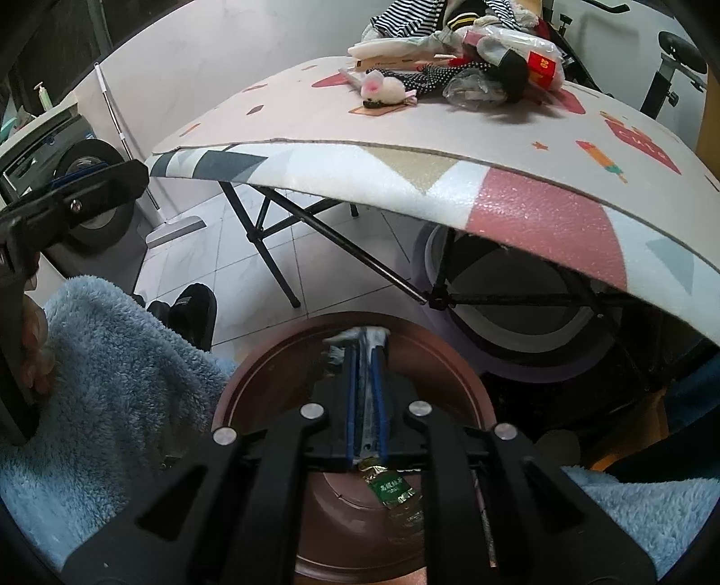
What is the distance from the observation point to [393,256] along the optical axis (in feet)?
2.51

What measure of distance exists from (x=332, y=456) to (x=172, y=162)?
384mm

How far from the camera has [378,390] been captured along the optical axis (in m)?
0.09

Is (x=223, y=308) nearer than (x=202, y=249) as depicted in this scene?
Yes

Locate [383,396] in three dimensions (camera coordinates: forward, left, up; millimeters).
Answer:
(84, -8, -35)

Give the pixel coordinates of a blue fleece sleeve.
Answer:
(113, 360)

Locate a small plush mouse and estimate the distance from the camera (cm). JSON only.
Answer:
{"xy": [383, 88], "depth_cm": 18.2}

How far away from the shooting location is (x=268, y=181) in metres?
0.18

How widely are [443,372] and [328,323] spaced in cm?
12.1

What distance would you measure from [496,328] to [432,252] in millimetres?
179

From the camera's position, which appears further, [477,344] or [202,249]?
[202,249]

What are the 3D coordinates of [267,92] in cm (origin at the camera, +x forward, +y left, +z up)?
(37.7, 16.3, 34.6)

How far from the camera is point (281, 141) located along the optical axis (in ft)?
0.65

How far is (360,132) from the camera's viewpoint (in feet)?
0.57

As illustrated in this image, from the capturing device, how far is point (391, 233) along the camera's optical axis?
820mm

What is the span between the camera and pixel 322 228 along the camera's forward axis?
1.176 feet

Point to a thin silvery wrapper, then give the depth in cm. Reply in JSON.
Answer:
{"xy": [367, 405], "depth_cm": 9.0}

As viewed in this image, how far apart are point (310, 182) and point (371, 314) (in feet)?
0.48

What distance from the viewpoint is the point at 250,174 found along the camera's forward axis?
187 mm

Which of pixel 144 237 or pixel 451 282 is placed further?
pixel 144 237
